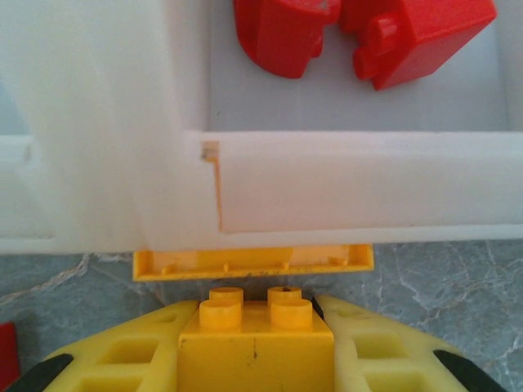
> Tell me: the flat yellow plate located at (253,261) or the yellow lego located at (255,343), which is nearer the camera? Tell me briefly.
The yellow lego is the nearer one.
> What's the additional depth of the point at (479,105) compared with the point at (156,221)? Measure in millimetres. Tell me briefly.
Something like 44 millimetres.
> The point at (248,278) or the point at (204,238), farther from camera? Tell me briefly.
The point at (248,278), by depth.
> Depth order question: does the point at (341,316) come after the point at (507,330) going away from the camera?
Nope
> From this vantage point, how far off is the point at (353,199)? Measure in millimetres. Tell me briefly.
Looks like 63 millimetres.
